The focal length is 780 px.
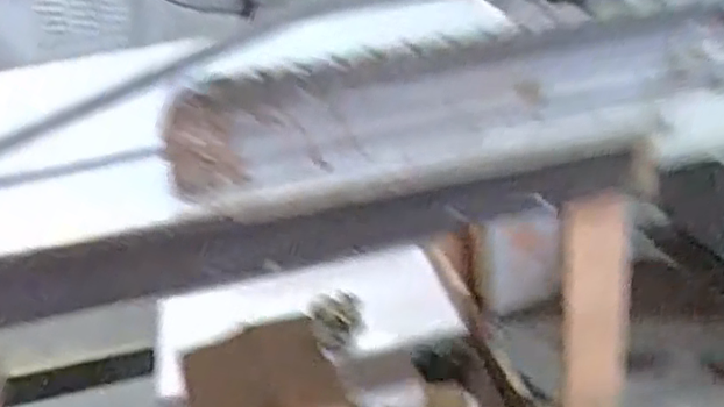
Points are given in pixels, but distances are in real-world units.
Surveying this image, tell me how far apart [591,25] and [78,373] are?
142.9 centimetres

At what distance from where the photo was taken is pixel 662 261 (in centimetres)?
169.7

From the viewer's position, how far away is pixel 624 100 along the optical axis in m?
0.92

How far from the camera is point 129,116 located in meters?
0.95

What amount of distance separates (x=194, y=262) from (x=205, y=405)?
0.68 m

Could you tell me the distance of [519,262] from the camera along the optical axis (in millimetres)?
1943

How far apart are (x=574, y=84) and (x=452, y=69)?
15.4 centimetres

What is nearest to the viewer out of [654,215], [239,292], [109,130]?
[109,130]

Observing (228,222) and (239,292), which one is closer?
(228,222)

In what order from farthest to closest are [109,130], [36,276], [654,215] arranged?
[654,215] > [109,130] > [36,276]

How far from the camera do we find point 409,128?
892mm

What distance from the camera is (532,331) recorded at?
6.326 ft

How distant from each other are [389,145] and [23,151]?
499 millimetres

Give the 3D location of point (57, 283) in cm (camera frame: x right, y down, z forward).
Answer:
(-33.8, 8.8, 87.1)

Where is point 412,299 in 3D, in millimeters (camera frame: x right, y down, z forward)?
(107, 204, 1657)

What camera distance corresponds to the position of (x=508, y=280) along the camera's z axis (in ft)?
6.55

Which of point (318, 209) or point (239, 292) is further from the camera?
point (239, 292)

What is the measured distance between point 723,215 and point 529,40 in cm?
95.1

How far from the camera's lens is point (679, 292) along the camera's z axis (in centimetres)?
170.9

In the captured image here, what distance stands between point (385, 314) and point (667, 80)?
0.94 meters

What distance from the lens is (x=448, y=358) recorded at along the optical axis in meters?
1.32

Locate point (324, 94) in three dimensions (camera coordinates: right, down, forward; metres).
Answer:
(-0.039, -0.113, 0.818)

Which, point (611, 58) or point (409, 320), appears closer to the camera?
point (611, 58)
